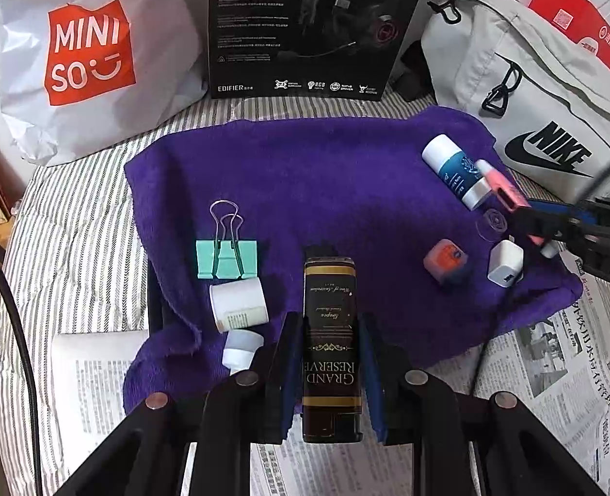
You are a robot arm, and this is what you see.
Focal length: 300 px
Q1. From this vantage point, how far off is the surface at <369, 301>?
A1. 8.0 in

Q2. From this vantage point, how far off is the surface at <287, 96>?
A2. 12.6 in

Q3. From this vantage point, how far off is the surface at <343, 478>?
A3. 5.7 in

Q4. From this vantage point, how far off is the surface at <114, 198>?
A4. 9.0 in

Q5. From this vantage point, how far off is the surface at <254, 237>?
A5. 8.6 in

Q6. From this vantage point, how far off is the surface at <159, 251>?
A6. 6.7 in

